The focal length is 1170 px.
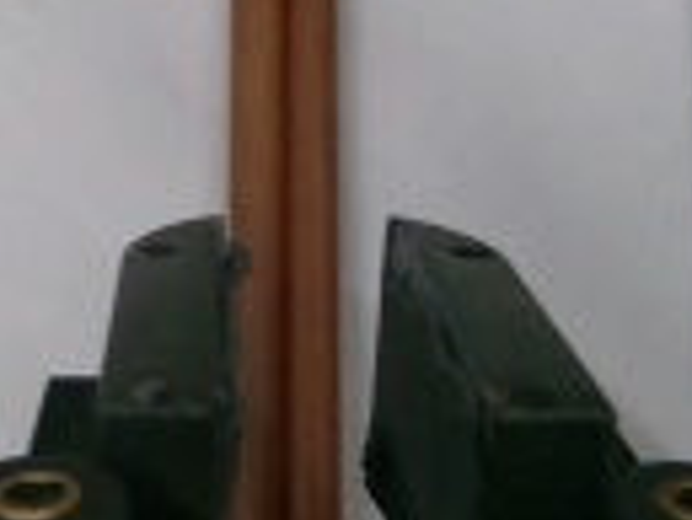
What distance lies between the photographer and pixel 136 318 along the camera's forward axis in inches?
3.27

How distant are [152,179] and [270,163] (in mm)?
16

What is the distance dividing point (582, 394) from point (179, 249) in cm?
3.5

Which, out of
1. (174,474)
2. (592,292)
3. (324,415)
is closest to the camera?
(174,474)

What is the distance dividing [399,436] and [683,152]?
0.082 meters

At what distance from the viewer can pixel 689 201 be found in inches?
6.11

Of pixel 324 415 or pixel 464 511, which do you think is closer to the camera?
pixel 464 511

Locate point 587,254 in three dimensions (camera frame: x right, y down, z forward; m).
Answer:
(0.030, -0.001, 0.151)

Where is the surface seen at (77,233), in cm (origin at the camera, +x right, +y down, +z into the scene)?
(-3.5, -0.3, 14.8)

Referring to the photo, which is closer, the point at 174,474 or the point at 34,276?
the point at 174,474

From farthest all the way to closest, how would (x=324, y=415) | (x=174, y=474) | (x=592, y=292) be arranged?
1. (x=592, y=292)
2. (x=324, y=415)
3. (x=174, y=474)

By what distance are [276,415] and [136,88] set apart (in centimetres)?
5.4

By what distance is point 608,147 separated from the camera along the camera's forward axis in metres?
0.157

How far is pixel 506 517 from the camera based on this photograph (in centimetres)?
7.5

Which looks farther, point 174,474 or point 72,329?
point 72,329

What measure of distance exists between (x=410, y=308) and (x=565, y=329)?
2.37 inches

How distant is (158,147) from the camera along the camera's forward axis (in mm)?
153

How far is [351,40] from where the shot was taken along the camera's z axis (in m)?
0.161

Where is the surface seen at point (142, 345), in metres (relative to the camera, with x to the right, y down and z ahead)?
(-0.014, 0.006, 0.079)

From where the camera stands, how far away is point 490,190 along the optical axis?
15.4 centimetres

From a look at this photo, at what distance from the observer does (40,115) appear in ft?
0.505

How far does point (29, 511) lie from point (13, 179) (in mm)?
91

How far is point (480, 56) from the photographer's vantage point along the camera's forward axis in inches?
6.35
